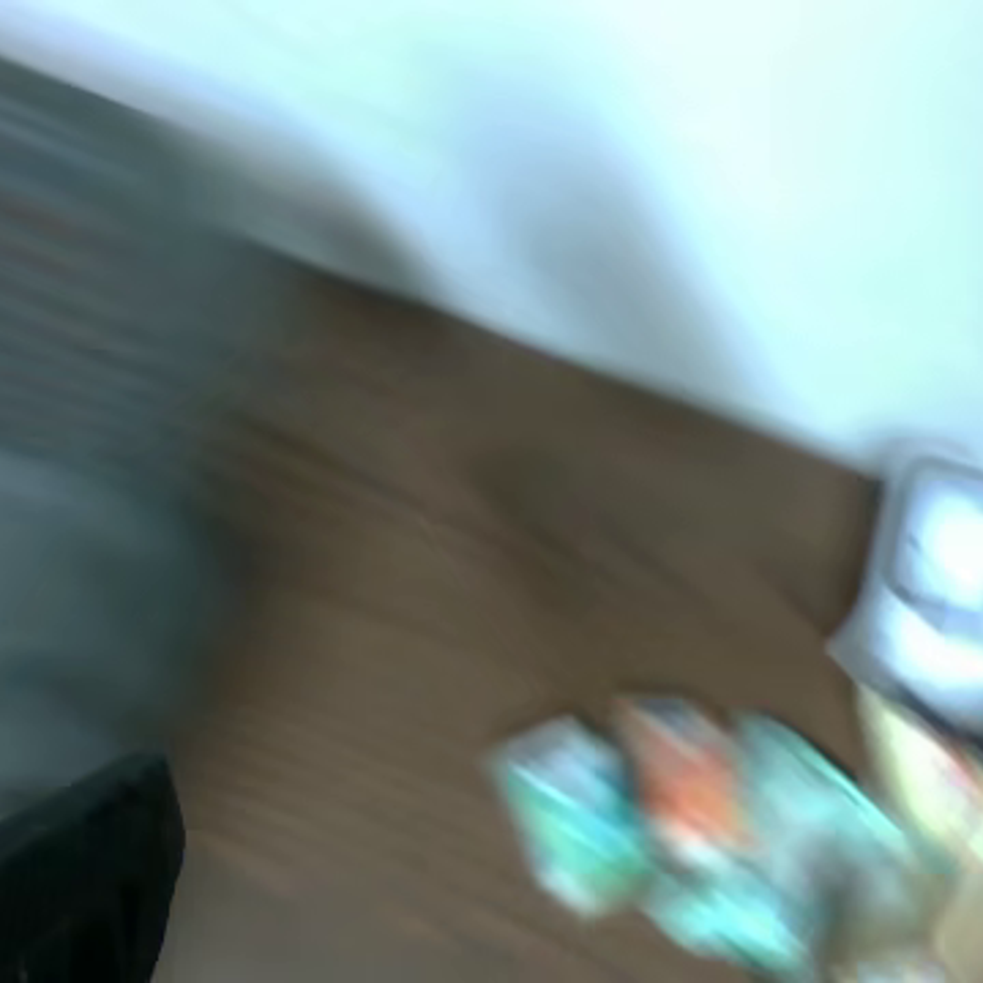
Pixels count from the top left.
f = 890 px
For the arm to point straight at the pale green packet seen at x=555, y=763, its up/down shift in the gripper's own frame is 27.5 cm down.
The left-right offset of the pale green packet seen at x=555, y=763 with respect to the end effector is 2.6 cm to the left.
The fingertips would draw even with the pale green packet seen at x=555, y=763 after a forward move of 30.1 cm.
